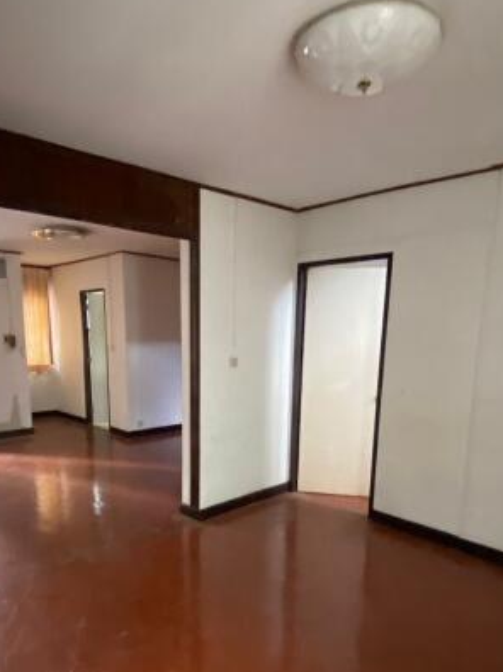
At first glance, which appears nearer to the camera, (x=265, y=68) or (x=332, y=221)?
(x=265, y=68)

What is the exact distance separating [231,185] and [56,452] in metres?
3.78

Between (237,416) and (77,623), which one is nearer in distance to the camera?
(77,623)

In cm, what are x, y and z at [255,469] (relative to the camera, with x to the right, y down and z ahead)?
(3, 119, 411)

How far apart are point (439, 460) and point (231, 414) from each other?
1.59 m

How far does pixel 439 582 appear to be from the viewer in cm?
282

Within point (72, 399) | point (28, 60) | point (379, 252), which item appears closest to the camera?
point (28, 60)

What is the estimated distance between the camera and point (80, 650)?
2.03 m

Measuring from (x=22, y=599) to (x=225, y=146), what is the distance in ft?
9.09

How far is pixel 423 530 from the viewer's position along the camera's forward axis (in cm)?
345

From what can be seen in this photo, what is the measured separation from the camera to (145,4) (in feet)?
5.67

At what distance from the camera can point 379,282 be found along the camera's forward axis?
4.39 meters

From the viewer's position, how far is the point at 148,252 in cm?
657

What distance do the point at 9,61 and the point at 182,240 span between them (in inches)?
66.0

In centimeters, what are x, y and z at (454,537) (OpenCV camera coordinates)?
(143, 143, 329)

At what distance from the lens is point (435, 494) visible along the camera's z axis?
11.2 feet

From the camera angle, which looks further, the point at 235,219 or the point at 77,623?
the point at 235,219

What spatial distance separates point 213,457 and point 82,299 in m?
4.24

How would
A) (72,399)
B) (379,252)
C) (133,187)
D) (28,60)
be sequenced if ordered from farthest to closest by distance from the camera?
(72,399), (379,252), (133,187), (28,60)

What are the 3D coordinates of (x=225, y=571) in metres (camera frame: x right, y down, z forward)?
(-0.17, 1.50, 2.85)

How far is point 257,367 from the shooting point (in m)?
4.09

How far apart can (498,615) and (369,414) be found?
208cm

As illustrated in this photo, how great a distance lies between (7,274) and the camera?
6.32m
